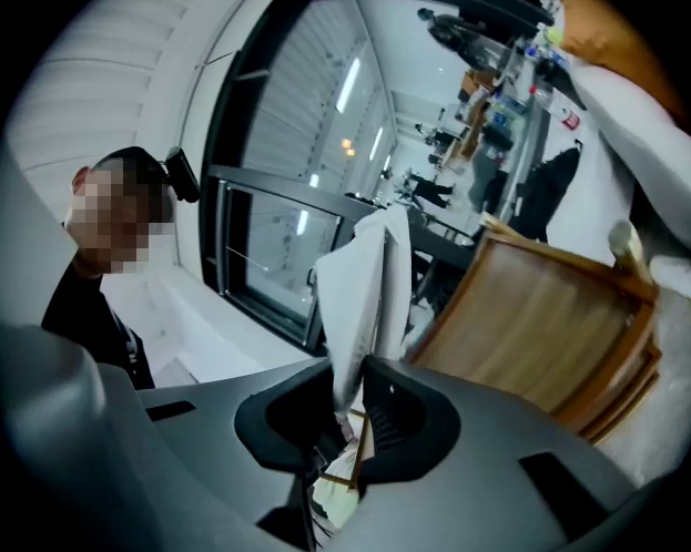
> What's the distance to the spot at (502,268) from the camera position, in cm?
20 cm.
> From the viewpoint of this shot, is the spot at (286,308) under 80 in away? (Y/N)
Y.
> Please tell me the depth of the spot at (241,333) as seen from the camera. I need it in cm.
97 cm.
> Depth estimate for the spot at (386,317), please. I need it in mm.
114 mm.
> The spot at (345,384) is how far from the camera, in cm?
10 cm.
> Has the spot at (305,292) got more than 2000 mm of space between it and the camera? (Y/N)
N.
